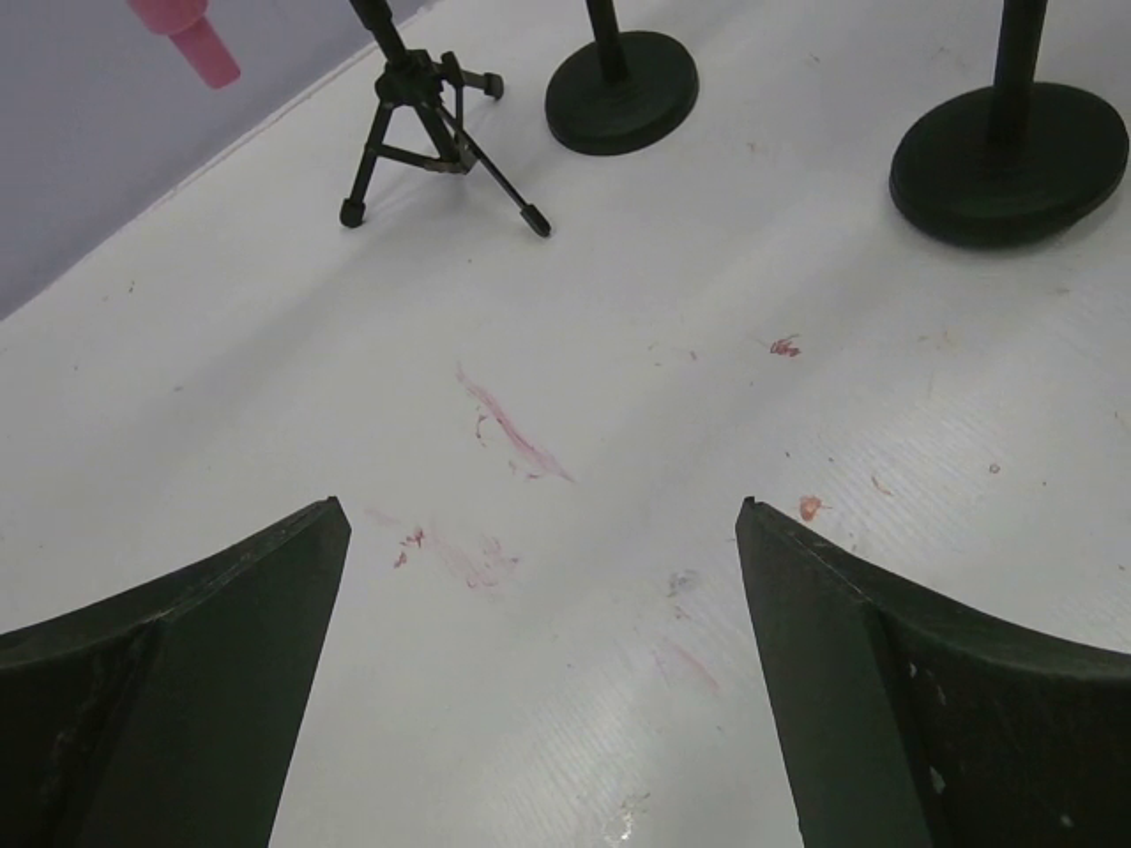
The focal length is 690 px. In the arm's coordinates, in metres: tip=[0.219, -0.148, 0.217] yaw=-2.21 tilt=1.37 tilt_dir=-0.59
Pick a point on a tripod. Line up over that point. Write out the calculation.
Tripod: at (414, 80)
Where the gripper would land: (671, 668)
Error right in the picture ≈ -0.118 m
Error up in the picture ≈ 0.331 m
Picture right, in the arm's axes = (cos(yaw), sin(yaw)) = (cos(-2.21), sin(-2.21)) = (-0.597, -0.803)
Picture up, in the arm's axes = (-sin(yaw), cos(yaw)) = (0.803, -0.597)
Move = error right × picture right + error up × picture up = -0.118 × (-0.597, -0.803) + 0.331 × (0.803, -0.597) = (0.336, -0.103) m
New position = tip + move = (0.219, -0.148) + (0.336, -0.103) = (0.555, -0.251) m
Length of the move = √(0.336² + (-0.103)²) = 0.351 m
Lined up before moving (within 0.02 m)? 0.351 ≥ 0.02, so no
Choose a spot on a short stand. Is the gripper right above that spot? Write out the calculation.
Short stand: at (626, 89)
Where the gripper would land: (671, 668)
Error right in the picture ≈ 0.001 m
Error up in the picture ≈ 0.379 m
Picture right, in the arm's axes = (cos(yaw), sin(yaw)) = (cos(-2.21), sin(-2.21)) = (-0.597, -0.803)
Picture up, in the arm's axes = (-sin(yaw), cos(yaw)) = (0.803, -0.597)
Move = error right × picture right + error up × picture up = 0.001 × (-0.597, -0.803) + 0.379 × (0.803, -0.597) = (0.304, -0.227) m
New position = tip + move = (0.219, -0.148) + (0.304, -0.227) = (0.523, -0.375) m
Length of the move = √(0.304² + (-0.227)²) = 0.379 m
Lined up (within 0.02 m)? 0.379 ≥ 0.02, so no
